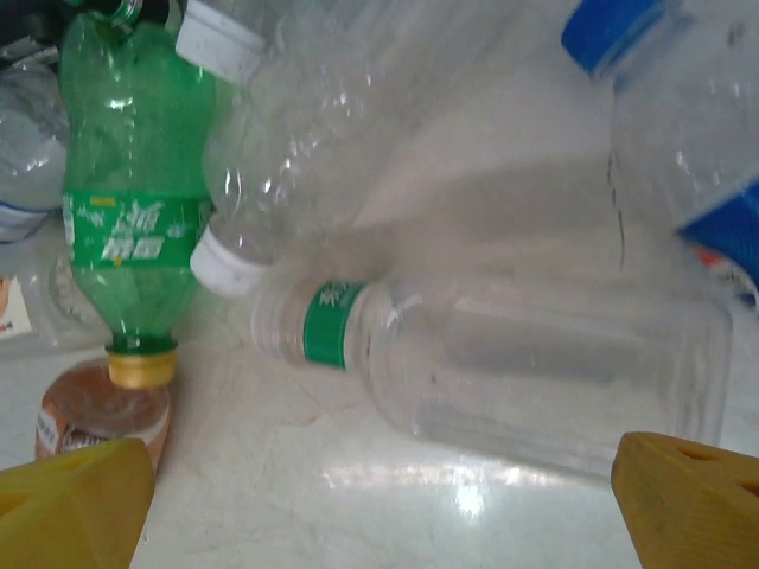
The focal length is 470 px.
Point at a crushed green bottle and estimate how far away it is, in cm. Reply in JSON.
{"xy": [140, 106], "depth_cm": 18.7}
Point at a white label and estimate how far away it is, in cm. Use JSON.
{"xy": [49, 435], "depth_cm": 21.7}
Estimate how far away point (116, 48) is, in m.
0.187
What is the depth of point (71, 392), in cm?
22.2
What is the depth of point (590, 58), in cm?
14.4
